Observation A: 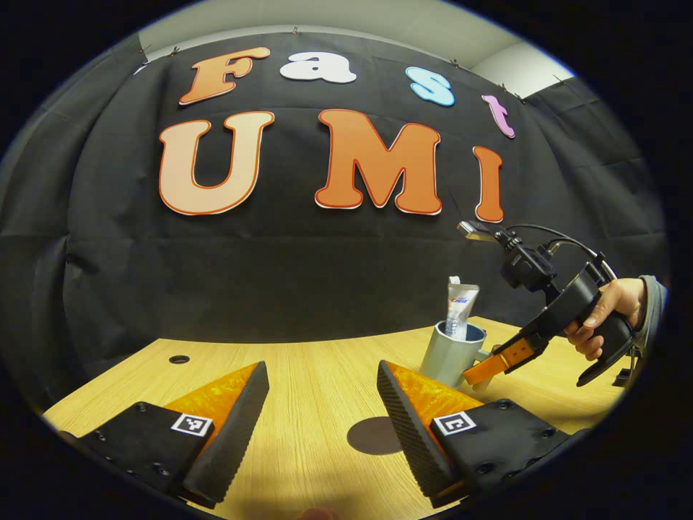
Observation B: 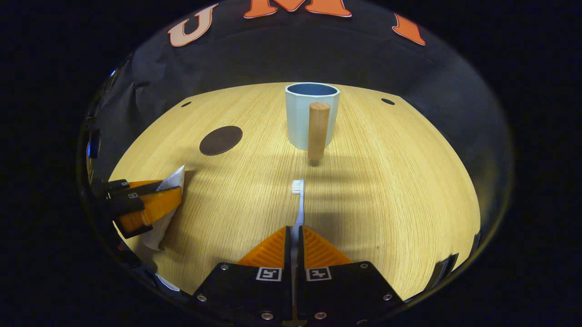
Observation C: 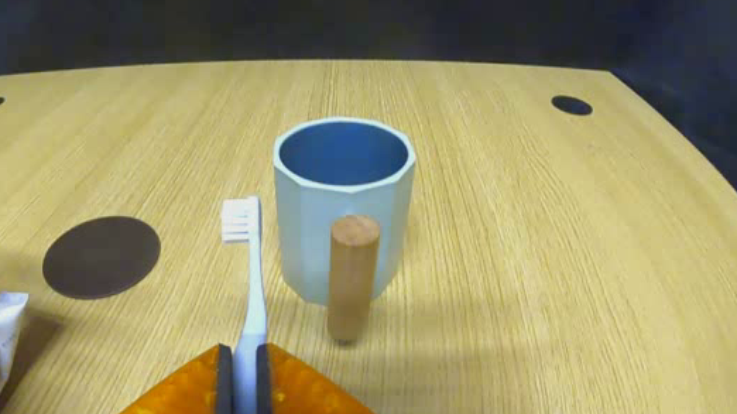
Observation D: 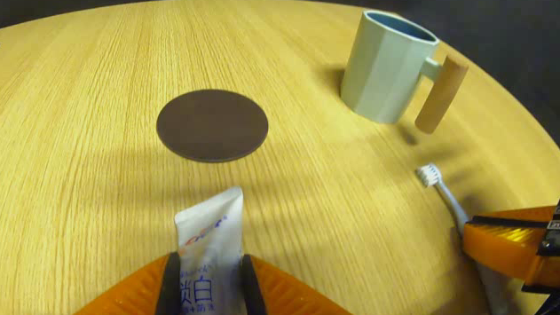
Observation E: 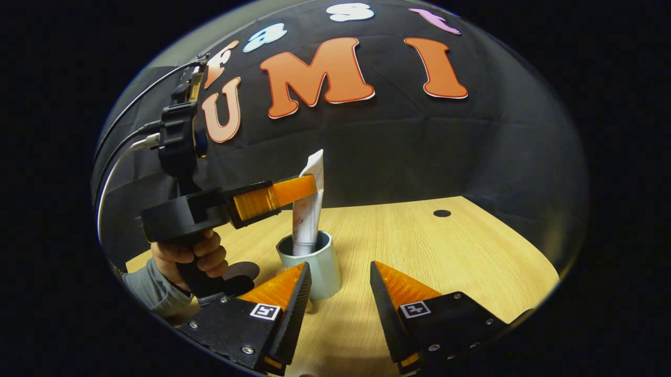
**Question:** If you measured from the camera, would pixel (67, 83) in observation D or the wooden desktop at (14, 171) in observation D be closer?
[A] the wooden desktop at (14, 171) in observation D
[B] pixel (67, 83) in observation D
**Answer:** A

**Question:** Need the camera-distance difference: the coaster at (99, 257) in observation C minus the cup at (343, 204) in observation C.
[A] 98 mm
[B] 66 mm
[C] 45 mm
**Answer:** B

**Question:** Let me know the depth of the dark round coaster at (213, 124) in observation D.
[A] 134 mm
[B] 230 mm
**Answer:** B

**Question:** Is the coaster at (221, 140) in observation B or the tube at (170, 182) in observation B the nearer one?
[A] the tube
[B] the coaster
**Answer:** A

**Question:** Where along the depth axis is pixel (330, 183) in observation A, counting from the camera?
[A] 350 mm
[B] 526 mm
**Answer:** B

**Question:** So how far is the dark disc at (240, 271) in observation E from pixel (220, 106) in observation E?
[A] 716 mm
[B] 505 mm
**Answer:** A

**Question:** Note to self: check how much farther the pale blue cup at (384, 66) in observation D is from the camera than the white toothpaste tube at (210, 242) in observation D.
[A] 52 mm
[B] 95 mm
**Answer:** B

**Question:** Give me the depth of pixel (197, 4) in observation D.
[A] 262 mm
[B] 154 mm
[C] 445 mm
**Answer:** C

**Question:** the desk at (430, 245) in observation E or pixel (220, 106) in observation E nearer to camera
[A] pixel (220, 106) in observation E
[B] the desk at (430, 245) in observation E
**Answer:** B

